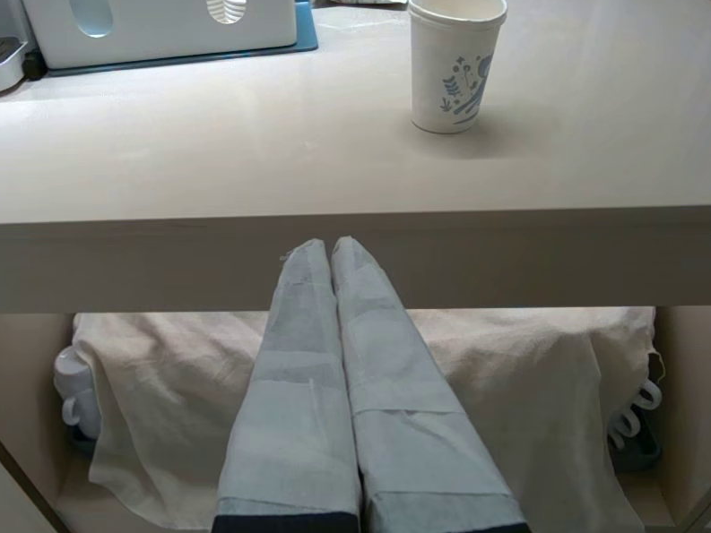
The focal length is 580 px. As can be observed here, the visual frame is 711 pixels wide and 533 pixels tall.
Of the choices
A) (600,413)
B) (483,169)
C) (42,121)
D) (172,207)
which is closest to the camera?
(172,207)

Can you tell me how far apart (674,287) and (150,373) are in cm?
57.3

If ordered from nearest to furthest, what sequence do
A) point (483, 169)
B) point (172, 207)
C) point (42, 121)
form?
point (172, 207)
point (483, 169)
point (42, 121)

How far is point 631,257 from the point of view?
447 millimetres

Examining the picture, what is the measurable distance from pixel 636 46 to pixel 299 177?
1.262 ft

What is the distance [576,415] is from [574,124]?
37.2 cm

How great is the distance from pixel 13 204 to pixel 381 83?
34.4 centimetres

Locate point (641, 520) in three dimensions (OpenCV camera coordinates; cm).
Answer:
(35.3, 31.7, 76.2)

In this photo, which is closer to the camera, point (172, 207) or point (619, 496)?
point (172, 207)

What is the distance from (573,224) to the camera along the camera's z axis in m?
0.423

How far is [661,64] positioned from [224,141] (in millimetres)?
406

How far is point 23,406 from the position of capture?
0.660 metres

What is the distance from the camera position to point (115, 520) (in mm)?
751

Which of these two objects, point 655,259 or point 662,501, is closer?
point 655,259

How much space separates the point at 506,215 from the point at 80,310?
349 millimetres

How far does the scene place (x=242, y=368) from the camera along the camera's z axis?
0.724m

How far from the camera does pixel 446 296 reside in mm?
467

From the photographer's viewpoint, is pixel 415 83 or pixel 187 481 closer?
pixel 415 83

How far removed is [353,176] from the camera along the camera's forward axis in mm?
445

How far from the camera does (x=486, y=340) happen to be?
721 millimetres

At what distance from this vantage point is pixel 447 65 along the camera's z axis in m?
0.451

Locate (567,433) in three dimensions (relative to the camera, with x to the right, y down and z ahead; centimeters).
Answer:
(25.0, 19.9, 72.3)

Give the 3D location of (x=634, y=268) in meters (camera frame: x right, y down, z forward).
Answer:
(0.201, 0.002, 0.455)
